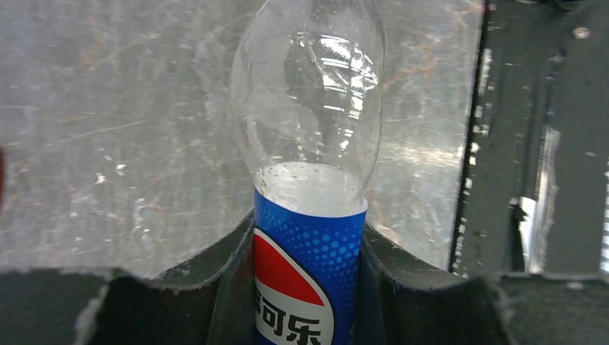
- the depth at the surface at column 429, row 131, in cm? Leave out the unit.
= 29
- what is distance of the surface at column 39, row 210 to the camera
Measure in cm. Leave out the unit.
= 32
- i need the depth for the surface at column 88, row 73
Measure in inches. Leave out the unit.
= 13
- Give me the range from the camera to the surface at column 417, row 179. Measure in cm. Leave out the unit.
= 28
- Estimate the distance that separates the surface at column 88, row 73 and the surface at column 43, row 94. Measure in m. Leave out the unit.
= 0.06
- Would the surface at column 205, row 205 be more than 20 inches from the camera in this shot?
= No.
